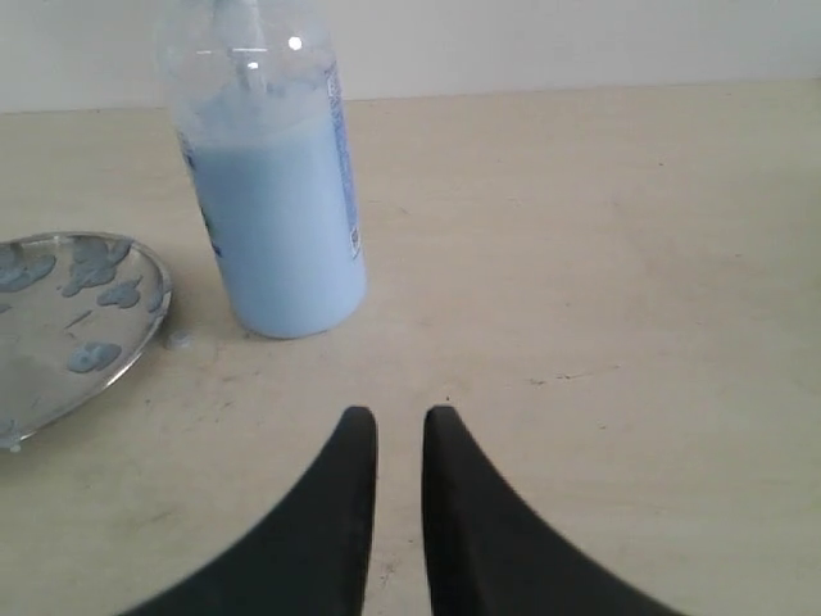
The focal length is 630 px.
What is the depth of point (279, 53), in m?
0.295
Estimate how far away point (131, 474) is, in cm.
31.7
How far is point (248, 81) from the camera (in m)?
0.292
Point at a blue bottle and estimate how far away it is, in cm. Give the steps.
Position in the image: (277, 194)
Endpoints: (192, 176), (348, 147)
Size in pixels = √((348 − 192)² + (176 − 147)²) = 159 px
Physical size ≈ 8.2 cm
Depth = focal length × physical size / size in pixels = 630 × 8.2 / 159 = 32.5 cm
